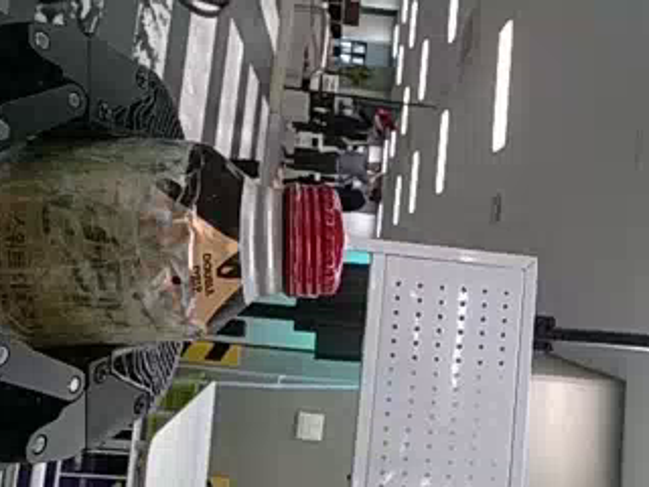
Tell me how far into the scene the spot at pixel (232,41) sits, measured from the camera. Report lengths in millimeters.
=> About 4343 millimeters
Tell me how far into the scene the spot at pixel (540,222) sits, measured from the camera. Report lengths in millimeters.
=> About 3275 millimeters
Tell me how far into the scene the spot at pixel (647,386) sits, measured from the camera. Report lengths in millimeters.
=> About 1950 millimeters
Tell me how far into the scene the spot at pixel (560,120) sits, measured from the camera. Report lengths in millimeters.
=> About 3211 millimeters
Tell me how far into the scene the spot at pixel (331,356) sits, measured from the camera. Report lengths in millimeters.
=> About 1522 millimeters
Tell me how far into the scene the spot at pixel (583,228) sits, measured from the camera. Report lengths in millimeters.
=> About 2727 millimeters
